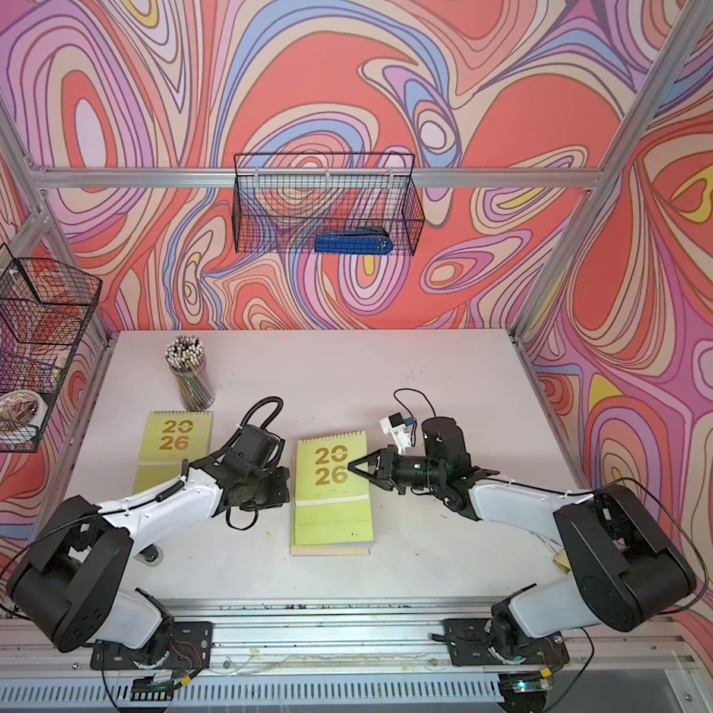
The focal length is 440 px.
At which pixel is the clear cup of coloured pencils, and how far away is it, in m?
(185, 357), 0.928 m
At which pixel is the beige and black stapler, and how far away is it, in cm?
(151, 554), 81.4 cm
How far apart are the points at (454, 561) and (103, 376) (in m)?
0.938
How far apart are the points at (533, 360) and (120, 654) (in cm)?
118.9
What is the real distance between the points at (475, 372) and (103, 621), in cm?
99.8
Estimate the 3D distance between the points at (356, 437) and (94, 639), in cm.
56.5
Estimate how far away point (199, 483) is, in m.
0.600
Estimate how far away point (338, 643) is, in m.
0.765
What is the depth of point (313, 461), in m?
0.895
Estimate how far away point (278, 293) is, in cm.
117.0
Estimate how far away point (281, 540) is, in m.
0.866
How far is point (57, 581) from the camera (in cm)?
44.7
